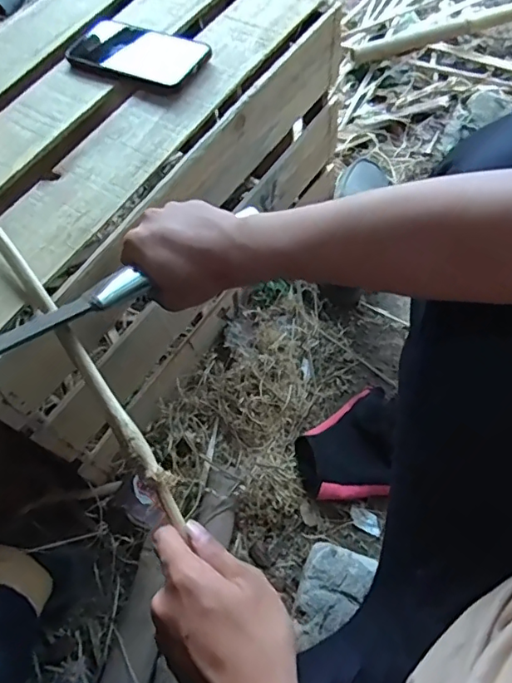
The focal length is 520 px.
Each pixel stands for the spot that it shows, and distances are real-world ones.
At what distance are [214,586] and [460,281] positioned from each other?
9.74 inches

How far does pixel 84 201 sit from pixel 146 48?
0.707 feet

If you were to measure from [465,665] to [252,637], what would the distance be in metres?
0.126

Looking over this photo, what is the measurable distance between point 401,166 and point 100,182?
2.026ft

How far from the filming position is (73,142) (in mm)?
545

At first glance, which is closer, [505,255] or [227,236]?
[505,255]

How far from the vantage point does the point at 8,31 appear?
64.7 centimetres

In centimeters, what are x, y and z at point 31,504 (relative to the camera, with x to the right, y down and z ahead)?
(-29.9, 21.7, 68.9)

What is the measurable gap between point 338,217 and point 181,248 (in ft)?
0.436

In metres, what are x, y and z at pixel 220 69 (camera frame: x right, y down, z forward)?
(-0.039, -0.299, 0.571)

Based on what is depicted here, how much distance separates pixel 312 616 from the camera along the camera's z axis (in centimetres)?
51.6

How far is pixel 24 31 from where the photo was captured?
0.642 meters

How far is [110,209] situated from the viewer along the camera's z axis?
492 millimetres

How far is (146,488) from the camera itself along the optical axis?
26.75 inches

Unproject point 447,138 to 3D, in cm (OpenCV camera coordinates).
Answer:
(35.7, -37.9, 96.7)

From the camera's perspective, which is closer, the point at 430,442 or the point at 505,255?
the point at 505,255

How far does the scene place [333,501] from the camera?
0.665m

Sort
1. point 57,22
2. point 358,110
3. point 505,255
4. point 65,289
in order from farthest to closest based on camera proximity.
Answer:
point 358,110, point 57,22, point 65,289, point 505,255

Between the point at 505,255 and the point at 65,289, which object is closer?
the point at 505,255

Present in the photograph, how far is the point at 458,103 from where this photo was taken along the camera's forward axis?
3.286 ft

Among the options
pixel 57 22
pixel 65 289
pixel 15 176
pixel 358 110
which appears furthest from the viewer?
pixel 358 110

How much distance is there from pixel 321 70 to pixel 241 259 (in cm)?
36.9

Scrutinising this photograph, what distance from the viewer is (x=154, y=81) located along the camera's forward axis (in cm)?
55.0
